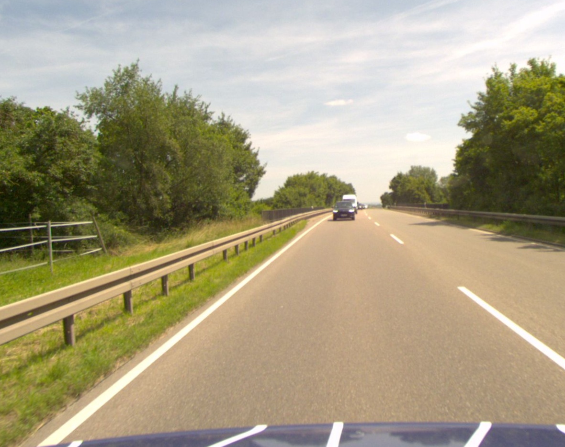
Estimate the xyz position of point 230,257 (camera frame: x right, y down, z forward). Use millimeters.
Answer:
(-1497, 1026, 13894)

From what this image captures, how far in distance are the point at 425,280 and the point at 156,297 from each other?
524 cm

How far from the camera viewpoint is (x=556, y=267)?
9.41 metres

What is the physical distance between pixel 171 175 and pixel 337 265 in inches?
623

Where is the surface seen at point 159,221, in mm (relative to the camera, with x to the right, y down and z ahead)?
(-6475, -160, 24922)

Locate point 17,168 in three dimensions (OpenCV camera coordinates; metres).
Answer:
(-8.34, -1.80, 15.19)

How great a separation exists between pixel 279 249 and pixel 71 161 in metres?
9.04

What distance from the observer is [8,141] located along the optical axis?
59.1ft

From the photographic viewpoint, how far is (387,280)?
8828 mm

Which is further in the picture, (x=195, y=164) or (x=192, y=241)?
(x=195, y=164)

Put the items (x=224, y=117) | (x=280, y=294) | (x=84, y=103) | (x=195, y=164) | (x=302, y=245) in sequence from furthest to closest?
(x=224, y=117)
(x=195, y=164)
(x=84, y=103)
(x=302, y=245)
(x=280, y=294)

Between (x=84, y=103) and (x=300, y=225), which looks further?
(x=300, y=225)

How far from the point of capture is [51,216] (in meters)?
18.4

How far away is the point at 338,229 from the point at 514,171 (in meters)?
11.8

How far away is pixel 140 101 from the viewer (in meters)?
20.0

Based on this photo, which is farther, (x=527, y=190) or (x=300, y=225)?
(x=300, y=225)

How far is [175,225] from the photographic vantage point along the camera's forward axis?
25.2 metres

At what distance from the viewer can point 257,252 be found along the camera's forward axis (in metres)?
13.8

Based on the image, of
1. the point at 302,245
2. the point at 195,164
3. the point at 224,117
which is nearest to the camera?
the point at 302,245

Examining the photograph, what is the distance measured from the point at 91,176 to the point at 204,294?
1436 cm

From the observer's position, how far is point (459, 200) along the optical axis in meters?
42.1

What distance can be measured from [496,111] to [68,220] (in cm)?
2296

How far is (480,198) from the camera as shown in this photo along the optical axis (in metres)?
31.7
